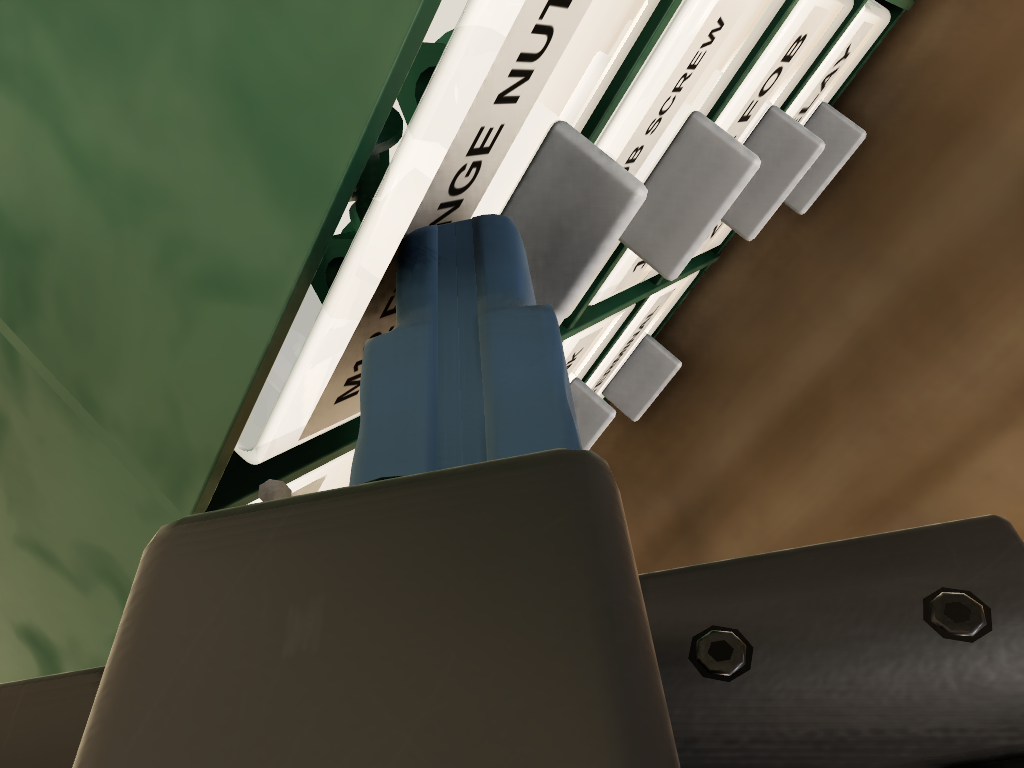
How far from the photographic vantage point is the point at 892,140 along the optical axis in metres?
0.358

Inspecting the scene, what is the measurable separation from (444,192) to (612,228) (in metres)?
0.034

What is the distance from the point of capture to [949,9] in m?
0.336

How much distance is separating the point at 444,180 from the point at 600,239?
0.113ft

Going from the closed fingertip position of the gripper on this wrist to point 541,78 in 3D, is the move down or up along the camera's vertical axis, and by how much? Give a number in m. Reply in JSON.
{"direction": "up", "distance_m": 0.033}

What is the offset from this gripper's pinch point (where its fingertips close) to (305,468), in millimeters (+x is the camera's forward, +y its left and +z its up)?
(26, 36, -35)

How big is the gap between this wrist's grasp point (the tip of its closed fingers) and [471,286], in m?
0.026

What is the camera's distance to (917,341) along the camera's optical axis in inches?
14.75

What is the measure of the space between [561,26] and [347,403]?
0.276ft

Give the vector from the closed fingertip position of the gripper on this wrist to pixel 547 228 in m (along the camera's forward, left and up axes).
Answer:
(0.012, -0.014, 0.013)

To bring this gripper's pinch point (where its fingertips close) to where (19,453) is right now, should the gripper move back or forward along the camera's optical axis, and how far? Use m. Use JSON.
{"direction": "forward", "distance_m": 0.025}

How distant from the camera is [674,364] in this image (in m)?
0.409

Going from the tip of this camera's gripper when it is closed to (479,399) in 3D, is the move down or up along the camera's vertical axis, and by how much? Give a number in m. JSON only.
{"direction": "down", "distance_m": 0.019}

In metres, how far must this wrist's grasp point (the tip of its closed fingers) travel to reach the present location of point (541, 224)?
0.022

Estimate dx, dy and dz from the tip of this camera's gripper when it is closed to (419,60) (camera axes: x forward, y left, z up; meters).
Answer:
(0.015, 0.011, 0.046)

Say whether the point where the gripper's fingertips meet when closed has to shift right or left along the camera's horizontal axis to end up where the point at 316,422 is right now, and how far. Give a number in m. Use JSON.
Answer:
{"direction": "left", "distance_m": 0.032}

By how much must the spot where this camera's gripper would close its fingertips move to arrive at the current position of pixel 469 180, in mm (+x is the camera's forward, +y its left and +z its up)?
(-6, 0, 18)

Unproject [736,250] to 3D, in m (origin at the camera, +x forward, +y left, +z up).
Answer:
(0.403, -0.102, 0.061)

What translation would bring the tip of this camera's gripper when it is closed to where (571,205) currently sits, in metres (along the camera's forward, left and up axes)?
(0.008, -0.018, 0.016)

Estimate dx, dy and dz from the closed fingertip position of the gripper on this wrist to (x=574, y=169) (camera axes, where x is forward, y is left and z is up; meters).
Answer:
(0.006, -0.018, 0.022)
